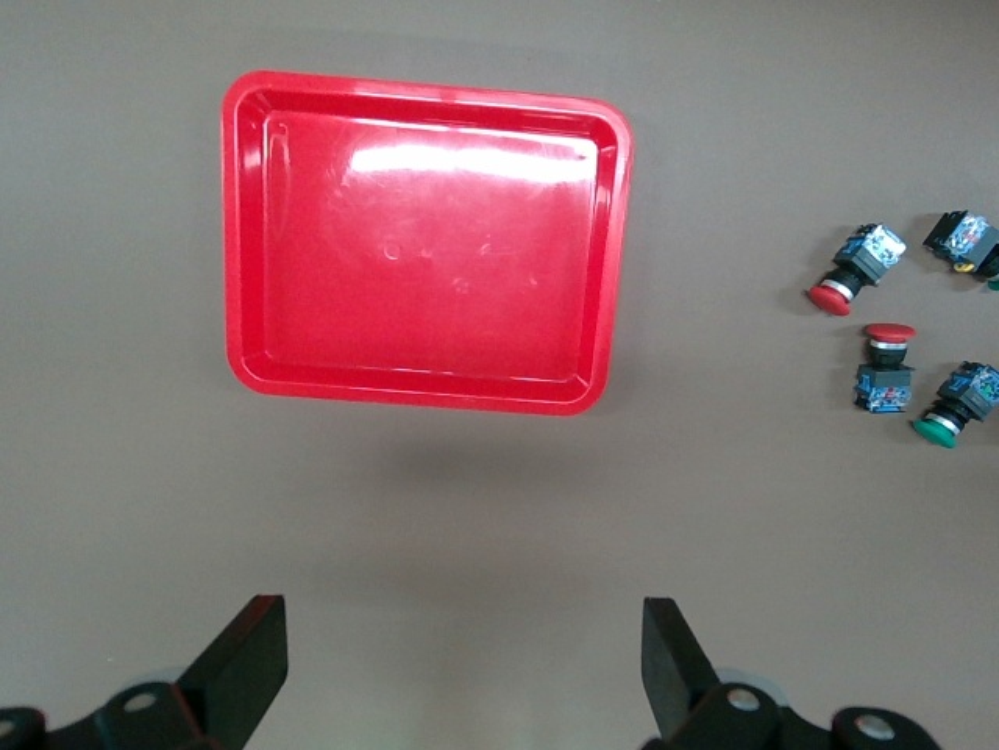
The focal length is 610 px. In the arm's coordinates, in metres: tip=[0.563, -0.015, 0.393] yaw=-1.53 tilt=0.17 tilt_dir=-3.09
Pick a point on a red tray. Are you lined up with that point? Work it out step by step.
Red tray: pixel (425, 239)
Spot straight below the gripper: (491, 339)
Offset right in the image ≈ -0.055 m
Offset up in the image ≈ 0.089 m
Image right, in the arm's axes = (cos(yaw), sin(yaw)) = (cos(-1.53), sin(-1.53)) = (0.041, -0.999)
Image up, in the arm's axes = (-sin(yaw), cos(yaw)) = (0.999, 0.041)
Move = offset right × image right + offset up × image up = -0.055 × (0.041, -0.999) + 0.089 × (0.999, 0.041) = (0.087, 0.059) m
New position = tip + move = (0.563, -0.015) + (0.087, 0.059) = (0.650, 0.044) m
Length of the move = √(0.087² + 0.059²) = 0.105 m
Lined up (within 0.02 m)? 0.105 ≥ 0.02, so no
